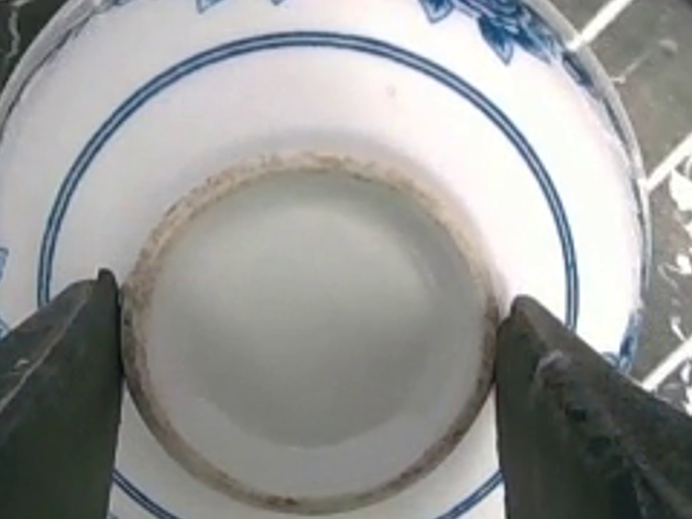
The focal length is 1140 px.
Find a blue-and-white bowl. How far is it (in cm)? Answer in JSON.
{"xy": [344, 96], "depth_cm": 14.3}
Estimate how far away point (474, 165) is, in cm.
14.5
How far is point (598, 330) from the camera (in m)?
0.157
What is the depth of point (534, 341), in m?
0.124
